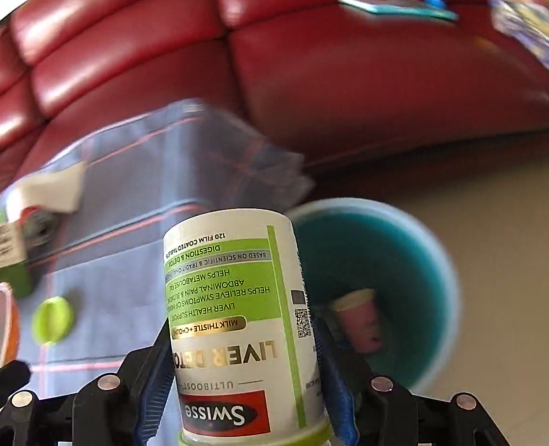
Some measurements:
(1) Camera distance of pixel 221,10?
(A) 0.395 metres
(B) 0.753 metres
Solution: B
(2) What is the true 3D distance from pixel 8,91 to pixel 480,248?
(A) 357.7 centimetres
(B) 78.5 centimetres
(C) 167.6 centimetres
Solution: C
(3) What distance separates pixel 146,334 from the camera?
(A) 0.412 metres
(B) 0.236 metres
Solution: B
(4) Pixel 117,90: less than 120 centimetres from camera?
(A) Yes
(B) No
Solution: A
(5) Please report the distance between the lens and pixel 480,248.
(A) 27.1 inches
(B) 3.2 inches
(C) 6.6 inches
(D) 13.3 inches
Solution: A
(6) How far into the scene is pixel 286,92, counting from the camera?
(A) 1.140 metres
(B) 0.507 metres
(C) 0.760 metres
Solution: B
